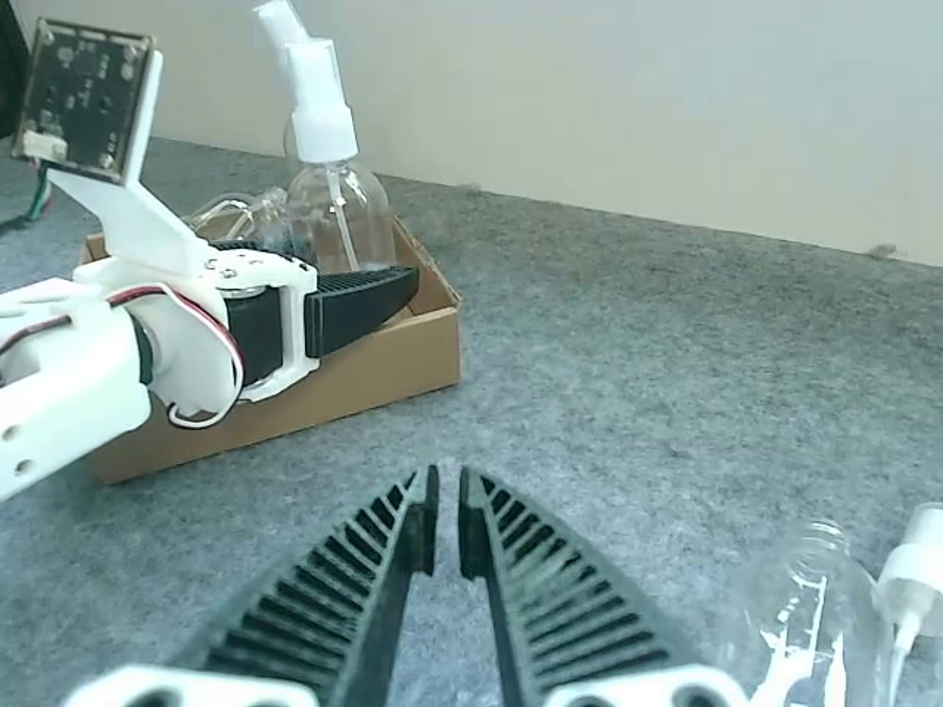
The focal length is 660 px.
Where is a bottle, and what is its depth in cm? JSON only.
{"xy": [803, 629], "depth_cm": 20.7}
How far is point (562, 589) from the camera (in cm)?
9.3
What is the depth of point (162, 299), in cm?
20.3
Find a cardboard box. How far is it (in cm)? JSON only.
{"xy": [407, 360], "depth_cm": 28.4}
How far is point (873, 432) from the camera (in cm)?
27.6
